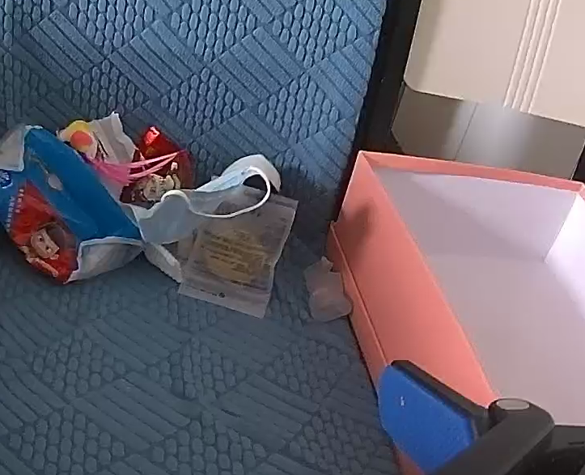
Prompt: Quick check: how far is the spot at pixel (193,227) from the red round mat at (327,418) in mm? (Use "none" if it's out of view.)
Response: none

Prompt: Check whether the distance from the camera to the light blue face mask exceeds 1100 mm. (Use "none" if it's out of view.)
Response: no

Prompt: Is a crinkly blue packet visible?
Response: yes

